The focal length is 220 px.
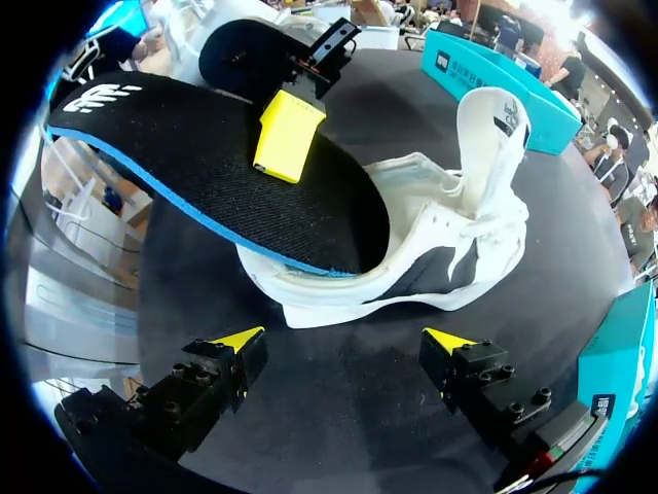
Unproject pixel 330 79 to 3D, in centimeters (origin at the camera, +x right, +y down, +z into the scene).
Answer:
(-0.9, -12.3, 11.7)

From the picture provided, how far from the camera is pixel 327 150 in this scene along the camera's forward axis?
113 mm

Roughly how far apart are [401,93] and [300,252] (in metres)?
0.46

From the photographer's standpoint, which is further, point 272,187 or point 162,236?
point 162,236

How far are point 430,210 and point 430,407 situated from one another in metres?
0.19

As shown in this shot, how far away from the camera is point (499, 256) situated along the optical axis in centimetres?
16.2

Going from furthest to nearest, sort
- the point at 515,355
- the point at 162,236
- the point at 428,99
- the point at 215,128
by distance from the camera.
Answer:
the point at 428,99
the point at 162,236
the point at 515,355
the point at 215,128

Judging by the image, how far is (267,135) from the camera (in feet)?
0.24

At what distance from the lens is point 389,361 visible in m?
0.18

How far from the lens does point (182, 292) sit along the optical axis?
0.21 m

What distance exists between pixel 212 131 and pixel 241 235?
1.86 inches

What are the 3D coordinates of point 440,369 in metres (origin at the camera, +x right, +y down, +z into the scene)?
(0.043, 0.052, 0.079)

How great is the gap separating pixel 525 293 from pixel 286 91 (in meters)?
0.32

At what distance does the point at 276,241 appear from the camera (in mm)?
73

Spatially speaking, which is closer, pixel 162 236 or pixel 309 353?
pixel 309 353

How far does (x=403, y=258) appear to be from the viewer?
0.361ft

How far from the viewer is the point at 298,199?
86 millimetres

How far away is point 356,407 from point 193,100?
0.25 meters

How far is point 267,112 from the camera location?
0.08 metres

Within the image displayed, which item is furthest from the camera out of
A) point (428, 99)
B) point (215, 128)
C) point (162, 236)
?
point (428, 99)

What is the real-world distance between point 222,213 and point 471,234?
0.14 m

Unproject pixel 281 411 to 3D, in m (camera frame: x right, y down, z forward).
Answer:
(-0.062, 0.156, 0.166)
